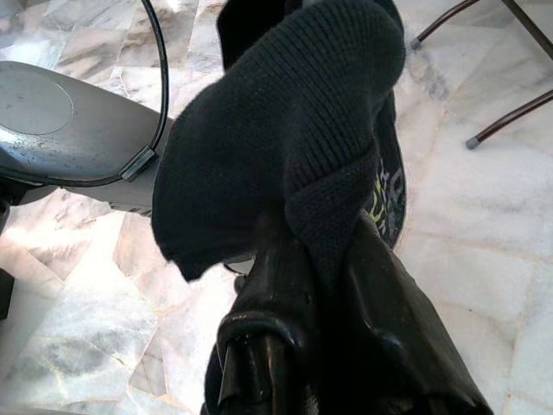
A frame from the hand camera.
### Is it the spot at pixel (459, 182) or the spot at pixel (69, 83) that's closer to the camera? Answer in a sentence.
For the spot at pixel (459, 182) versus the spot at pixel (69, 83), closer to the camera is the spot at pixel (69, 83).

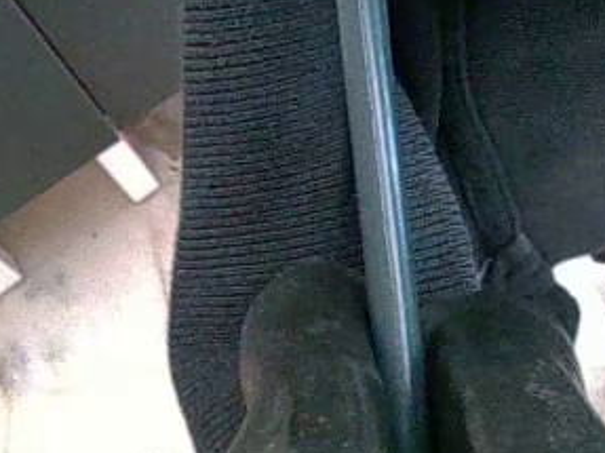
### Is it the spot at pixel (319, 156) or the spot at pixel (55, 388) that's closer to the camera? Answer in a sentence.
For the spot at pixel (319, 156) versus the spot at pixel (55, 388), closer to the camera is the spot at pixel (319, 156).

